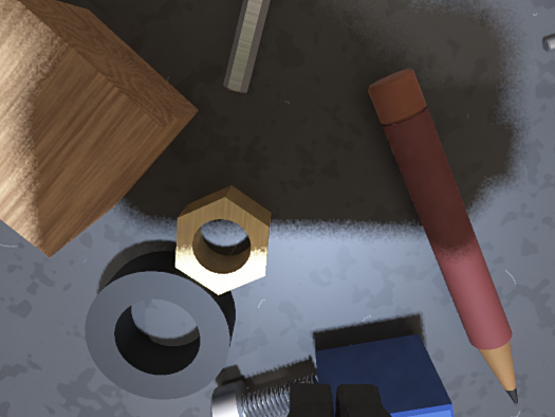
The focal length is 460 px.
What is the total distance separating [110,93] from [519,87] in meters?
0.136

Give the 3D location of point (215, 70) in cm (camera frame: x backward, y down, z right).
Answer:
(-16.3, -4.9, -2.2)

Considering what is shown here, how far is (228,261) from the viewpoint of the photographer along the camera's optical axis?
6.99 inches

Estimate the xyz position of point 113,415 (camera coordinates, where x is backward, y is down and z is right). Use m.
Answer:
(-0.207, 0.091, -0.072)

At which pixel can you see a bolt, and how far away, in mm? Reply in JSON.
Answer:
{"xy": [247, 409], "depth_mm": 186}

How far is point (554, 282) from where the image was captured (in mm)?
182

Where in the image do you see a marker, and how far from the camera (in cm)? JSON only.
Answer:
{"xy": [445, 219], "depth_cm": 15.9}

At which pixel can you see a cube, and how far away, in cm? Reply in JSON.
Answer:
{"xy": [400, 391], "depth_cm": 16.1}

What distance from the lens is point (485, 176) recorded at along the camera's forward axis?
17.1 centimetres

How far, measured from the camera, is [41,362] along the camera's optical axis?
20.0cm

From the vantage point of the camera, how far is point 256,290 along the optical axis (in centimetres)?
18.7

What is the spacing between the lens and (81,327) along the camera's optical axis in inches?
7.66

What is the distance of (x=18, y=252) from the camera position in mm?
185

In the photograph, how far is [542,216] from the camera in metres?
0.175

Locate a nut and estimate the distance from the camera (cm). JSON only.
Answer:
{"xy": [213, 263], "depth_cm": 17.4}
